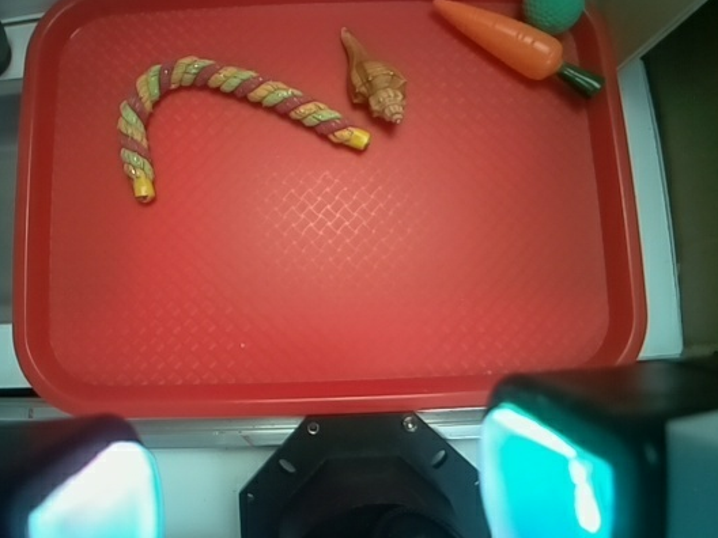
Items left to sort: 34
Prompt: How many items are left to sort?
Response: There are 34 items left to sort.

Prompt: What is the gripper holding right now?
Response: The gripper isn't holding anything.

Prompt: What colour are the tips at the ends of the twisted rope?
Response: Yellow

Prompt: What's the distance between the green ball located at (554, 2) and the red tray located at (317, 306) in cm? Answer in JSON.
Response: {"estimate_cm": 25.7}

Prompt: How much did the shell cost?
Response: I can't tell the shell's price from the photo.

